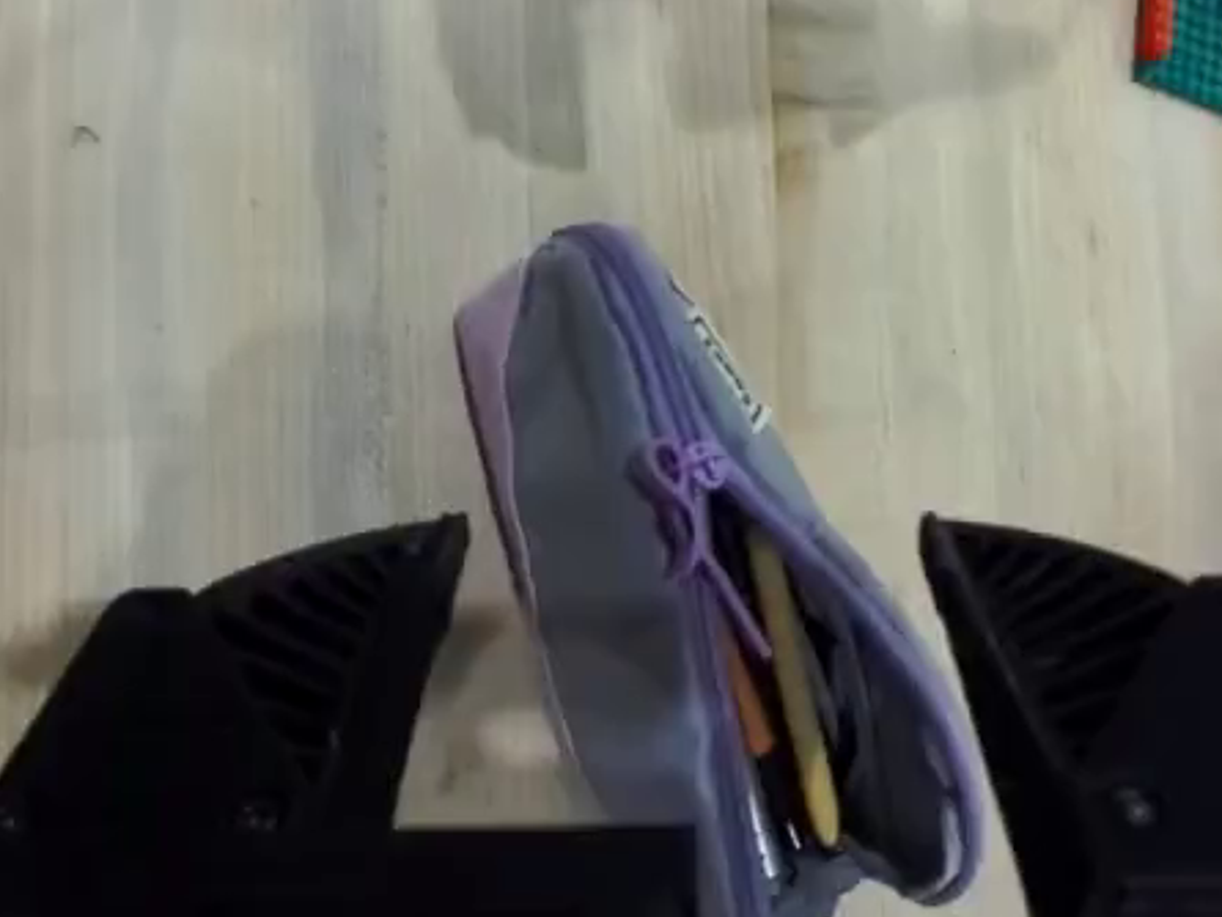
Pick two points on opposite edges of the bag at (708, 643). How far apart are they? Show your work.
Physical size ≈ 20.5 cm
Edges: (481, 296), (861, 877)
Size in pixels = √((861 - 481)² + (877 - 296)²) = 694 px
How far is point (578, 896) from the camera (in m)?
0.10
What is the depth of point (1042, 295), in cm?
40.9
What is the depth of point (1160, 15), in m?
0.43
